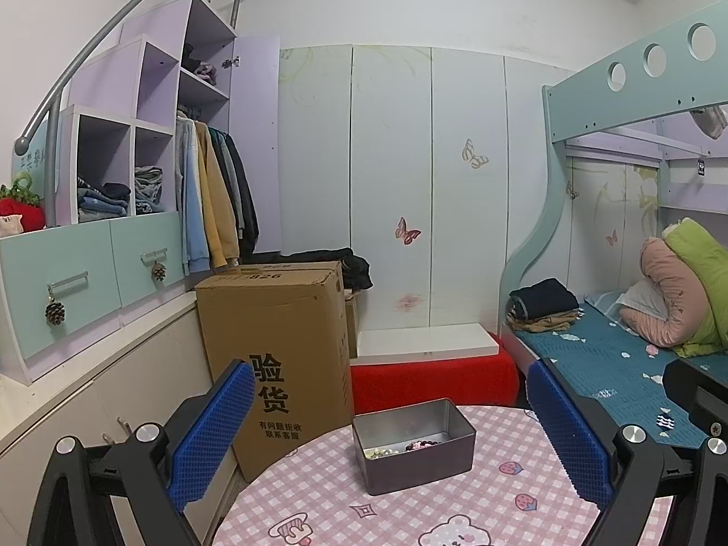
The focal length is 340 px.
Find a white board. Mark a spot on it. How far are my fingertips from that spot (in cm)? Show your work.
Where the fingertips would meet: at (393, 356), depth ≈ 13.1 cm
White board: at (390, 77), depth ≈ 153.8 cm
Ahead = object depth - fingertip depth = 153.8 - 13.1 = 140.7 cm
Right of the fingertips ≈ -1.8 cm
Down from the fingertips ≈ -99.1 cm
Distance = √(ahead² + right² + down²) = √(140.7² + (-1.8)² + (-99.1)²) = 172.1 cm
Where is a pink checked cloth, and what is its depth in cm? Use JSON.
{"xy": [485, 539], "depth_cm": 27.9}
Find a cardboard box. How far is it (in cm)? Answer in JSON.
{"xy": [279, 316], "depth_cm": 96.6}
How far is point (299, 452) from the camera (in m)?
0.439
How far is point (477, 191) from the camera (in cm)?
167.3
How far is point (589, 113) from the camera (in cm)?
121.1
